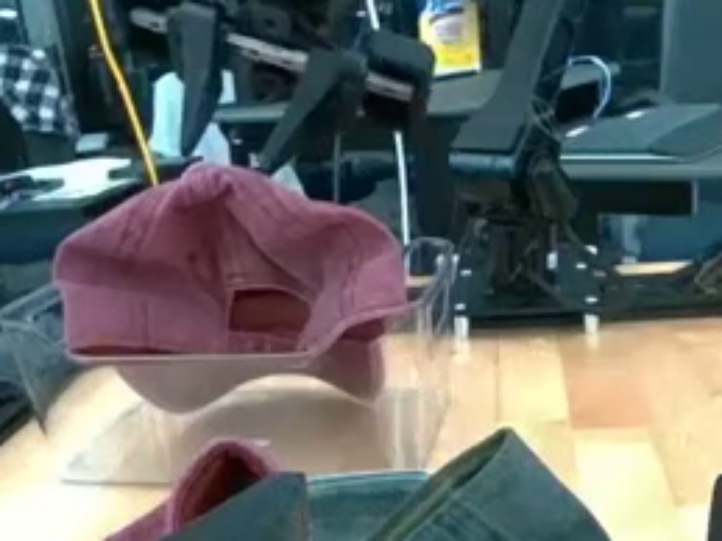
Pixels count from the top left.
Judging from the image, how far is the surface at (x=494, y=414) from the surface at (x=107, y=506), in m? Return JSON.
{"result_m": 0.253}
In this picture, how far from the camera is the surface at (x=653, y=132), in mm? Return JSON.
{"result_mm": 1204}
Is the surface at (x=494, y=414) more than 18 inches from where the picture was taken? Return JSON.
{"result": true}
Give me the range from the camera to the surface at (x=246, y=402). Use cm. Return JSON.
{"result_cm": 52.0}
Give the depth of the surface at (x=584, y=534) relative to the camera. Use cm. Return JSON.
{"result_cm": 35.2}
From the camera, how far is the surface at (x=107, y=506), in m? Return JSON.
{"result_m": 0.537}
